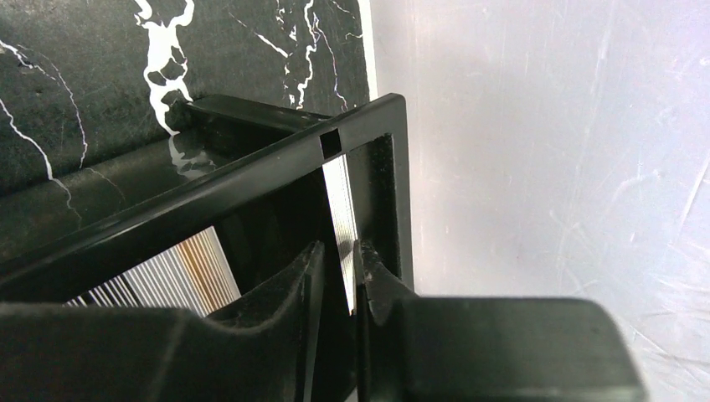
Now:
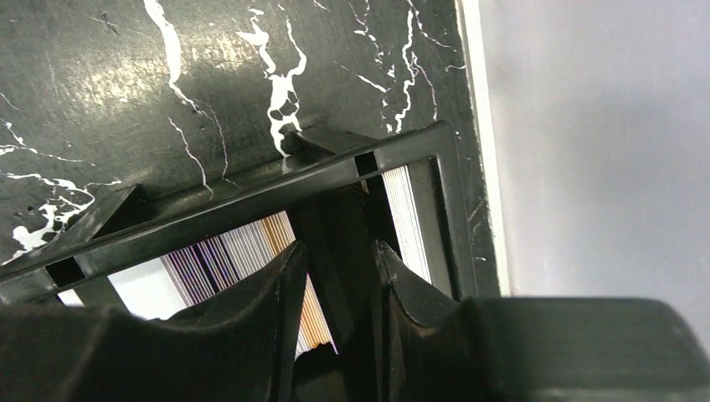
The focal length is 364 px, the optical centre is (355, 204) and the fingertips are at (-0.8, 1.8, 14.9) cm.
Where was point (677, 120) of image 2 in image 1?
[543, 100]
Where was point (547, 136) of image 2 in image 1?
[428, 111]
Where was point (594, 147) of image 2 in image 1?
[472, 122]
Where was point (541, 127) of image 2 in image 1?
[423, 102]
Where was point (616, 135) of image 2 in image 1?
[492, 111]
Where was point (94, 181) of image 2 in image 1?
out of view
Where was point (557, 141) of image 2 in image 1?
[437, 116]
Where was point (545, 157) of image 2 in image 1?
[425, 130]
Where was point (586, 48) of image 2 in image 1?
[469, 29]
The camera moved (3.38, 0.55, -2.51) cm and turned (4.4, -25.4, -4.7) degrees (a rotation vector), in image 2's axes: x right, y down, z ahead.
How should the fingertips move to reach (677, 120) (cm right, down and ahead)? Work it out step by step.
In image 1: (543, 100)
Lens distortion: small
Without the rotation = (543, 100) rotated by (-4.4, 25.4, 4.7) degrees = (836, 120)
Disparity in x = 836 - 677 = 159 px
Pixels from centre = 836 - 355 = 481 px
Depth = (focal length · move right - pixels from centre · move ahead) / disparity = (364 · 3.38 - 481 · (-2.51)) / 159 = (1230.32 - (-1207.31)) / 159 = 2437.63 / 159 = 15.3 cm
Right of the camera ≈ 13.7 cm
Down from the camera ≈ -3.6 cm
Offset = (right, down, depth) - fingertips = (13.7, -3.6, 15.3) - (-0.8, 1.8, 14.9) = (14.5, -5.4, 0.4) cm
If I closed now, would that point be between the fingertips? no
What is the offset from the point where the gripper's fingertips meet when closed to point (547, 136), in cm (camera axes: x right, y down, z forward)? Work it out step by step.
In image 1: (428, 111)
Lens distortion: small
Without the rotation = (428, 111) rotated by (-4.4, 25.4, 4.7) degrees = (632, 138)
Disparity in x = 632 - 547 = 85 px
Pixels from centre = 632 - 355 = 277 px
Depth = (focal length · move right - pixels from centre · move ahead) / disparity = (364 · 3.38 - 277 · (-2.51)) / 85 = (1230.32 - (-695.27)) / 85 = 1925.59 / 85 = 22.7 cm
Right of the camera = (x - centre x) · depth / focal length = (547 - 355) · 22.7 / 364 = 12.0 cm
Down from the camera = (y - centre y) · depth / focal length = (136 - 204) · 22.7 / 364 = -4.2 cm
Offset = (right, down, depth) - fingertips = (12.0, -4.2, 22.7) - (-0.8, 1.8, 14.9) = (12.8, -6.0, 7.8) cm
If I closed now, would that point be between the fingertips? no
